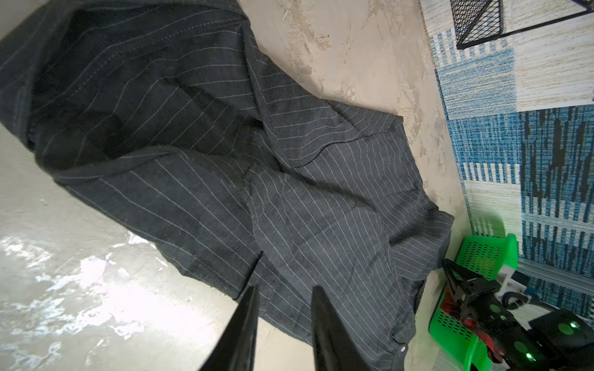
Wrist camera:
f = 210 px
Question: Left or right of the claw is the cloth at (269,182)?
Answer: left

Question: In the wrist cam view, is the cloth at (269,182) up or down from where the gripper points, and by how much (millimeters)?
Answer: up by 5

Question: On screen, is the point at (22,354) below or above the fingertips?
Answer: below

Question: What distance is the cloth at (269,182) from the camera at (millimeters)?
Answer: 181

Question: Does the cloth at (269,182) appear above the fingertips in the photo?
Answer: yes

